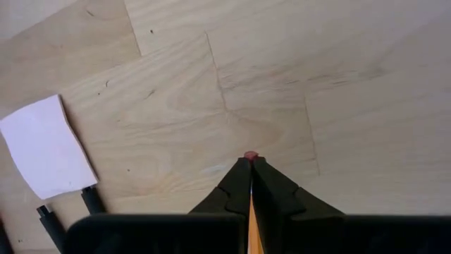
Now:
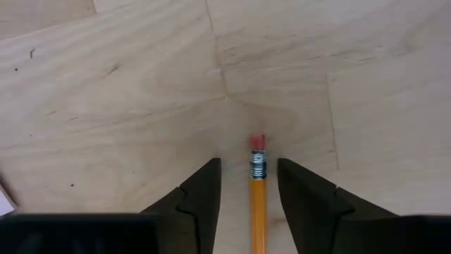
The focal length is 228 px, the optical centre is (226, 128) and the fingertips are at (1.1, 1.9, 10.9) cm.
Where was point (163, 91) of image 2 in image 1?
[183, 108]
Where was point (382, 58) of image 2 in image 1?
[353, 81]
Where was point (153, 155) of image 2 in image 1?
[177, 152]
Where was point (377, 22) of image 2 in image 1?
[346, 52]
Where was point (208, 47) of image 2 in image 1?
[212, 76]
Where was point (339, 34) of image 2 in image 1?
[313, 62]
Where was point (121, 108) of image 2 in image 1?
[156, 119]
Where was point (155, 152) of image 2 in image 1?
[178, 150]
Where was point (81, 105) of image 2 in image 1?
[133, 116]
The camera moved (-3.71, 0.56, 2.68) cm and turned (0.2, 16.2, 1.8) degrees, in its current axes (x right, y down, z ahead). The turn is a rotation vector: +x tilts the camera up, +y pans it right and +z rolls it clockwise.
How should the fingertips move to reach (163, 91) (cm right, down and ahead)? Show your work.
Match in image 1: (183, 108)
Lens distortion: small
Without the rotation = (183, 108) rotated by (-0.2, -16.2, -1.8) degrees = (110, 109)
Disparity in x = 110 - 163 = -53 px
Pixels from centre = 110 - 226 = -116 px
Depth = (focal length × move right - pixels from centre × move ahead) / disparity = (228 × (-3.71) - (-116) × 2.68) / (-53) = (-845.88 - (-310.88)) / (-53) = -535 / (-53) = 10.1 cm
Right of the camera = (x - centre x) × depth / focal length = (163 - 226) × 10.1 / 228 = -2.8 cm
Down from the camera = (y - centre y) × depth / focal length = (91 - 128) × 10.1 / 228 = -1.6 cm
From the fingertips = (right, down, depth) - fingertips = (-2.8, -1.6, 10.1) - (1.1, 1.9, 10.9) = (-3.9, -3.5, -0.8) cm
Is that point where the fingertips would close? no
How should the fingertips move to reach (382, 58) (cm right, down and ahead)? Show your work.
Match in image 1: (353, 81)
Lens distortion: small
Without the rotation = (353, 81) rotated by (-0.2, -16.2, -1.8) degrees = (277, 84)
Disparity in x = 277 - 382 = -105 px
Pixels from centre = 277 - 226 = 51 px
Depth = (focal length × move right - pixels from centre × move ahead) / disparity = (228 × (-3.71) - 51 × 2.68) / (-105) = (-845.88 - 136.68) / (-105) = -982.56 / (-105) = 9.4 cm
Right of the camera = (x - centre x) × depth / focal length = (382 - 226) × 9.4 / 228 = 6.4 cm
Down from the camera = (y - centre y) × depth / focal length = (58 - 128) × 9.4 / 228 = -2.9 cm
From the fingertips = (right, down, depth) - fingertips = (6.4, -2.9, 9.4) - (1.1, 1.9, 10.9) = (5.3, -4.8, -1.5) cm
Is that point where the fingertips would close? no
